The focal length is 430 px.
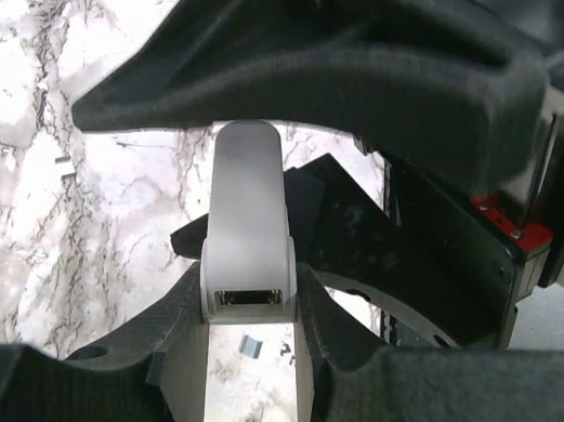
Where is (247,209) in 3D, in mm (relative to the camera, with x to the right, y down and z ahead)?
(-9, 0, 113)

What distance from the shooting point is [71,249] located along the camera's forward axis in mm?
269

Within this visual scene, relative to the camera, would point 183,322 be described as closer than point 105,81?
Yes

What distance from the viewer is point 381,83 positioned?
7.1 centimetres

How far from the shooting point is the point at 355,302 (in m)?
0.37

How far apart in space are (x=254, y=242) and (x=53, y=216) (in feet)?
0.69

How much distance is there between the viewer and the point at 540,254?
4.02 inches

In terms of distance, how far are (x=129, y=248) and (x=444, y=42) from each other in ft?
0.85

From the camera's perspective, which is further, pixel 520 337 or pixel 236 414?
pixel 520 337

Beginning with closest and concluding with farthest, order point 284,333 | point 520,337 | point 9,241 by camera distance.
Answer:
point 284,333 → point 9,241 → point 520,337

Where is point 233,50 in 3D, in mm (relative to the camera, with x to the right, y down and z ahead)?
(-13, -42, 112)

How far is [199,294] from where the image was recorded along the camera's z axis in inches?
4.32

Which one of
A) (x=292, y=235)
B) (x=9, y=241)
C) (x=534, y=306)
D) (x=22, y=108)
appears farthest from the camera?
(x=534, y=306)

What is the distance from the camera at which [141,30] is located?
1.146 ft

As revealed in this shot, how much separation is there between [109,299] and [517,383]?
27.4 centimetres

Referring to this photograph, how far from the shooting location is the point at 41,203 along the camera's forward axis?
268 millimetres

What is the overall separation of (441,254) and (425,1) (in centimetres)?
8.6

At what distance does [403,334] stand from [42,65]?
36.6 centimetres

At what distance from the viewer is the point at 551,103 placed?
0.08 metres

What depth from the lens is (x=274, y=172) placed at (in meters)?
0.12

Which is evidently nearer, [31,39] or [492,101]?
[492,101]

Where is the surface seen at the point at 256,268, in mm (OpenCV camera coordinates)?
(-7, 15, 110)

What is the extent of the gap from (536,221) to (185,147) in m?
0.28
